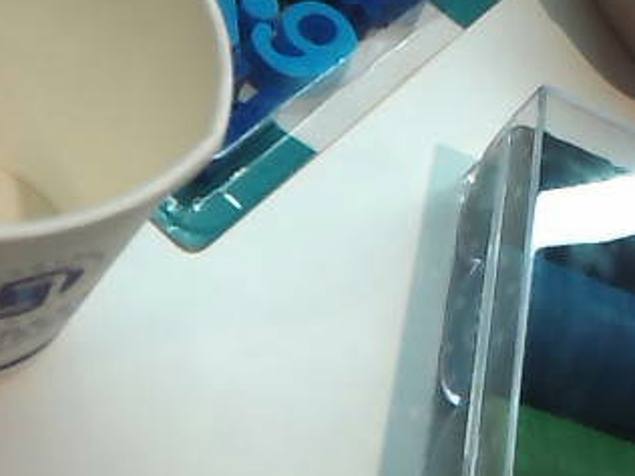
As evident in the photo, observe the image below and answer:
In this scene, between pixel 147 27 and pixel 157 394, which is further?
pixel 157 394

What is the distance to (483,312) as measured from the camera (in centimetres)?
21.4

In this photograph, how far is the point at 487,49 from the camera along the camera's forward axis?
11.67 inches

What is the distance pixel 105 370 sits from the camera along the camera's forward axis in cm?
20.4

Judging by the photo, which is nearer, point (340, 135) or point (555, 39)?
point (340, 135)

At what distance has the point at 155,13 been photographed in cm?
15.6

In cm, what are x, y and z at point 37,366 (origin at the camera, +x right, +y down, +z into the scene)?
(-5.7, 2.7, 20.0)

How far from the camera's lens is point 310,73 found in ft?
0.812

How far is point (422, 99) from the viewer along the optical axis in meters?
0.276

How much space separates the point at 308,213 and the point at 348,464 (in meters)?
0.067

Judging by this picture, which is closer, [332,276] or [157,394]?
[157,394]

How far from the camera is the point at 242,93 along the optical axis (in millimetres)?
239

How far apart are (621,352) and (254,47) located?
0.400ft

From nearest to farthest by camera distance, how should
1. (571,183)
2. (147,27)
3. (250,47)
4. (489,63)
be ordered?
(147,27)
(571,183)
(250,47)
(489,63)

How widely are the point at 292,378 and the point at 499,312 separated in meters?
0.052

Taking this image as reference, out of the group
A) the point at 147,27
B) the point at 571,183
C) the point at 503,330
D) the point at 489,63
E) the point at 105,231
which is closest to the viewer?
the point at 105,231

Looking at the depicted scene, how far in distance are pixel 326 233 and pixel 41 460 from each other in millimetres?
87

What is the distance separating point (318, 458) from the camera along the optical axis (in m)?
0.211

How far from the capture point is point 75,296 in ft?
0.537

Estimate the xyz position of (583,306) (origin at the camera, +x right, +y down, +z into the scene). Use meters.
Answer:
(0.062, 0.016, 0.207)

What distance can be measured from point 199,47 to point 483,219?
0.368 feet

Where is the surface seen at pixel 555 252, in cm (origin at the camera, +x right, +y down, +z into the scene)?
(5.8, 0.3, 21.6)

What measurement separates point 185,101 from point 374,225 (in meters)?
0.105
